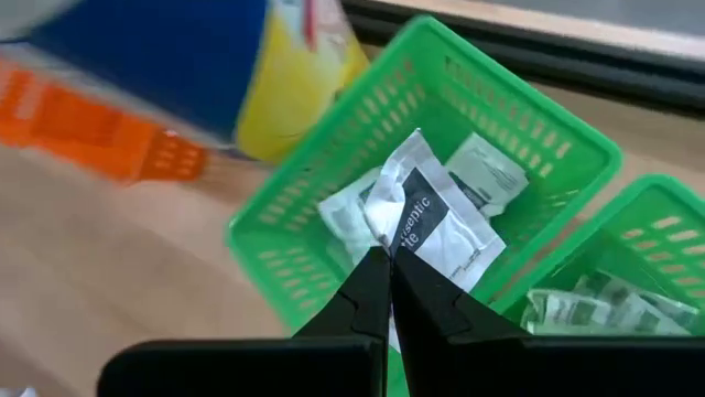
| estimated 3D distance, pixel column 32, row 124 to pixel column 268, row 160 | 19.1 centimetres. |
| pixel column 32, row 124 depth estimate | 25.0 centimetres. |
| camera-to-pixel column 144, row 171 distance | 21.8 centimetres. |
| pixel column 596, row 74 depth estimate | 18.6 centimetres. |
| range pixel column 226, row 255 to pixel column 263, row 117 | 13.2 centimetres. |
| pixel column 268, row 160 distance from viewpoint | 19.9 centimetres. |
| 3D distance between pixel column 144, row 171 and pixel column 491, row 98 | 20.5 centimetres. |
